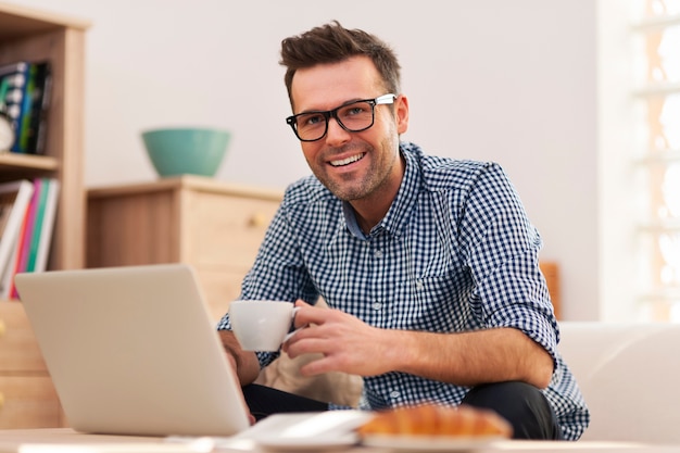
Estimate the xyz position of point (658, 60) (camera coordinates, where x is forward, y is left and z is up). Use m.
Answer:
(3.36, -0.97, 0.51)

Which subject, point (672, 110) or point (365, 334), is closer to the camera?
point (365, 334)

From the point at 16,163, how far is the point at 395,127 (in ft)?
4.20

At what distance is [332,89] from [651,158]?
170 centimetres

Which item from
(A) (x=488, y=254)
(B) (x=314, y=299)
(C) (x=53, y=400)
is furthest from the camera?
(C) (x=53, y=400)

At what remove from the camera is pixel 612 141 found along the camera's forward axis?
3277mm

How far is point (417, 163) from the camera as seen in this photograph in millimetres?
1969

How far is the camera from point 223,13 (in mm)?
3721

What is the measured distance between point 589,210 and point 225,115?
4.18 ft

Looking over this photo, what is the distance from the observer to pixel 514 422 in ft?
4.62

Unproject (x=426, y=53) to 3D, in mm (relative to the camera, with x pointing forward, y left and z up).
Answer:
(3609, -282, 565)

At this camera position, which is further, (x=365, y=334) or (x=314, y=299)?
(x=314, y=299)

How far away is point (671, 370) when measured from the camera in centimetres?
183

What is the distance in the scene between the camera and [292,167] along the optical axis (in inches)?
150

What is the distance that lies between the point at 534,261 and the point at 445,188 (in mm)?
244

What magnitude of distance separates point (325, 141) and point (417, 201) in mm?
192

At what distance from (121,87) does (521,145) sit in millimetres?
1256

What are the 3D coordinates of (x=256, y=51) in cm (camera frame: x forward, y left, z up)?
(380, 29, 60)

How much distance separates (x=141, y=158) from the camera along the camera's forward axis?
350 cm

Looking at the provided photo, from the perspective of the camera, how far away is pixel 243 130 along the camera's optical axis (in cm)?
376

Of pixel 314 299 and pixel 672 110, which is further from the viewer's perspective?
pixel 672 110

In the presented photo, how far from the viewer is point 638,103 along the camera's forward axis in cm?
335

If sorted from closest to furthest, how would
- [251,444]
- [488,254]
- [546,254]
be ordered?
1. [251,444]
2. [488,254]
3. [546,254]
